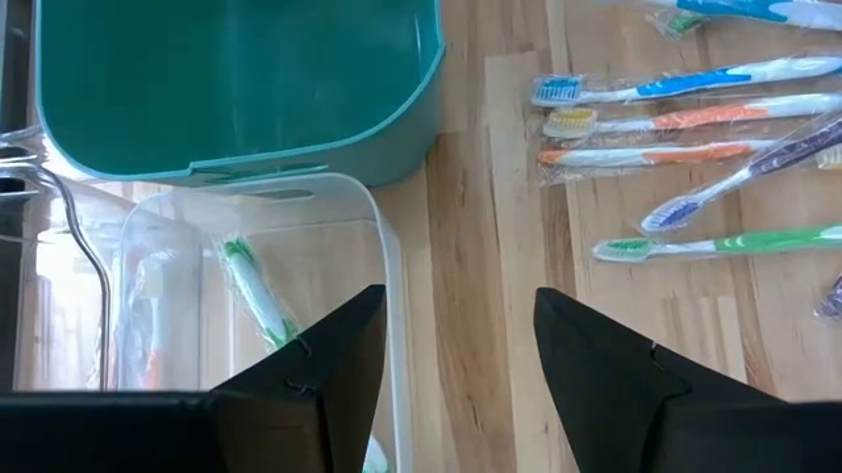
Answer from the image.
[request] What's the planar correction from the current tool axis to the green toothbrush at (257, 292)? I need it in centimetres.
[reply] Shift 11.6 centimetres left and 6.7 centimetres down.
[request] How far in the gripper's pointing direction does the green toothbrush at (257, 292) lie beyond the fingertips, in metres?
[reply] About 0.144 metres, forward only.
